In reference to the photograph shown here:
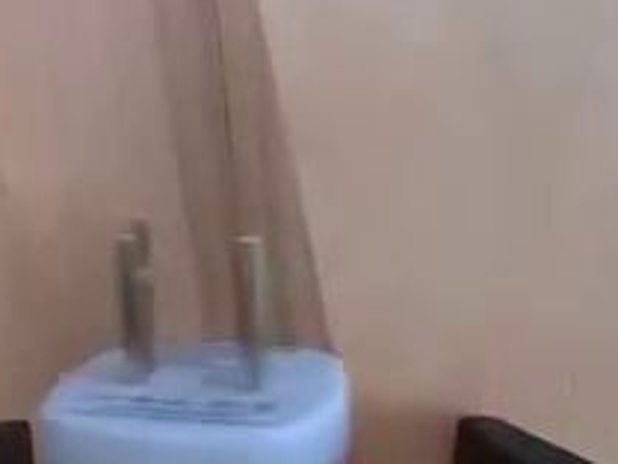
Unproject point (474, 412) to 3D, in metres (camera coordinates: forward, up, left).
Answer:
(0.113, -0.021, -0.019)

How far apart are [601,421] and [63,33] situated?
76 mm

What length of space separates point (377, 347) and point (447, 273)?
1.2cm

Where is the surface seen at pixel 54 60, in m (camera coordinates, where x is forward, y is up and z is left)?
(0.113, 0.021, 0.030)

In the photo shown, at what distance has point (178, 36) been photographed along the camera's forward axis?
111 mm

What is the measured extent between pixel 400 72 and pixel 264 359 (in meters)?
0.04

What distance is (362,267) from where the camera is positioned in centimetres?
11.3

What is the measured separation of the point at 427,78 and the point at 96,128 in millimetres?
39

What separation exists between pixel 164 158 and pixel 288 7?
22 millimetres

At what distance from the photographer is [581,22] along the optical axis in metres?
0.11

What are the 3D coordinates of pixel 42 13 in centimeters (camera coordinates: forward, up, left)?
(11.2, 2.6, 3.2)

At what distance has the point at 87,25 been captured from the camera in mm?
112

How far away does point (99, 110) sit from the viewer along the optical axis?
0.371ft

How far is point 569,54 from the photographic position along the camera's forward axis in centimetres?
10.7

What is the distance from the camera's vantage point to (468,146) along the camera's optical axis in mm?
110

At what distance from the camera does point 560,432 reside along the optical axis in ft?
0.37

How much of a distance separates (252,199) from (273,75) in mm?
14

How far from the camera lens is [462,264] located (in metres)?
0.11
